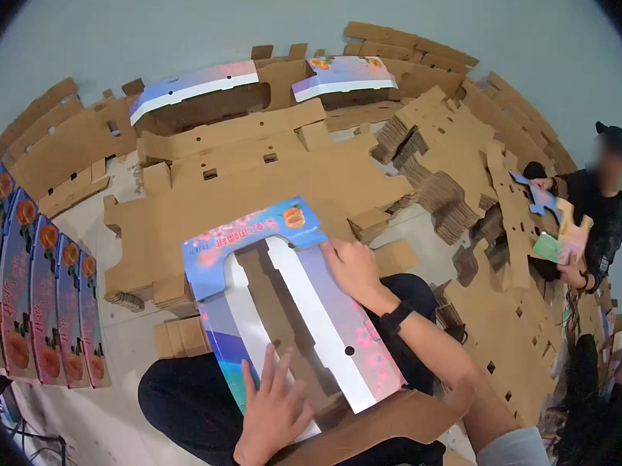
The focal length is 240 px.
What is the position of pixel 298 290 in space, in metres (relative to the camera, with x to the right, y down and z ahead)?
(-0.020, 0.090, 0.364)

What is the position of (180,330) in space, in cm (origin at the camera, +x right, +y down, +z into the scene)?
(-26.1, 19.6, 39.7)

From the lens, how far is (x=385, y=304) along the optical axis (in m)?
0.335

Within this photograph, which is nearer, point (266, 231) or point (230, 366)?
point (230, 366)

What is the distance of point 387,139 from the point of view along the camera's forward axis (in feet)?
2.631

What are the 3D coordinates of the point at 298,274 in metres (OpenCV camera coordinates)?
(-0.021, 0.067, 0.378)

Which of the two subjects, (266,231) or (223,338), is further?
(266,231)

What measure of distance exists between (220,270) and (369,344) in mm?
261

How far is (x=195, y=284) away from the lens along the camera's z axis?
349 millimetres

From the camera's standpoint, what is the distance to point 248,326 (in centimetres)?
33.5

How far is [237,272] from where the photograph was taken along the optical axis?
37.7cm

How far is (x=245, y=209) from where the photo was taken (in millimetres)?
593

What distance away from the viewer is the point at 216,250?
38.5 centimetres

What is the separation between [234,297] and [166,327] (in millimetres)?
200

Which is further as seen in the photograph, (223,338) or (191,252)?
(191,252)

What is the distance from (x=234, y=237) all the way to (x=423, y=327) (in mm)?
344

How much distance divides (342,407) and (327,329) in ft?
0.412

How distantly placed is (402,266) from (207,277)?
40.8cm

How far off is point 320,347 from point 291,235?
191mm

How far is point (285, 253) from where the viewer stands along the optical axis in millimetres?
396

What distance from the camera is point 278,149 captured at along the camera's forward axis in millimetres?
658
